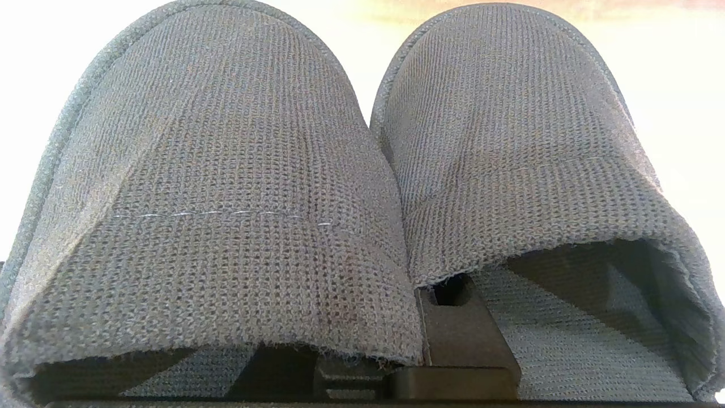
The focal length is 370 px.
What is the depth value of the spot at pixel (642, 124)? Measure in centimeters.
58.2
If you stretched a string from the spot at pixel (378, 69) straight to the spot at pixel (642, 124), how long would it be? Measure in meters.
0.435
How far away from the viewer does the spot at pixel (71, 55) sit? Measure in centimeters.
56.2
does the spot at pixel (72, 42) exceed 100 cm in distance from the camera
No.
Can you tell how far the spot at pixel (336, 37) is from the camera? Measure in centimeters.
57.8
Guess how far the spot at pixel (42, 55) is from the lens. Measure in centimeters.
56.1
